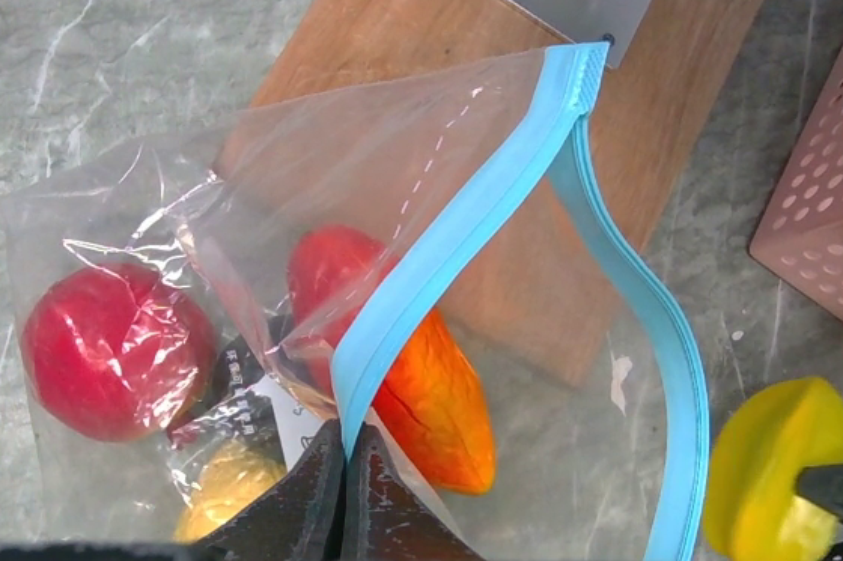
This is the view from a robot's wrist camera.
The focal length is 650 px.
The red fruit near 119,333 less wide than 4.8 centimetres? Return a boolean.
false
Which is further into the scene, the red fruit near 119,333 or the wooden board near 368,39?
wooden board
